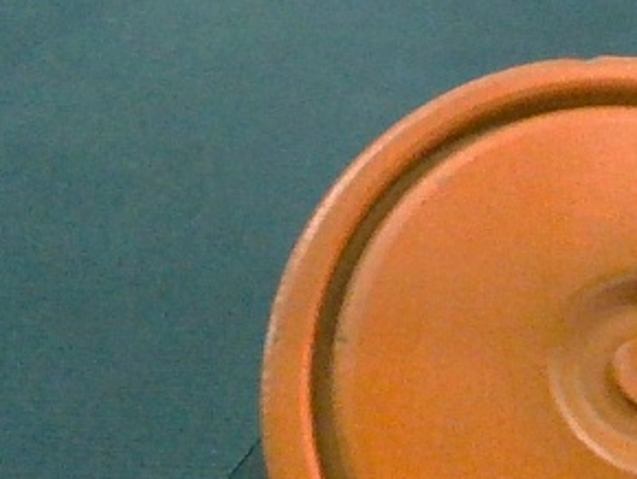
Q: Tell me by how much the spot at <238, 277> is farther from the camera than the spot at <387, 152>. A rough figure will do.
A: Approximately 31 centimetres
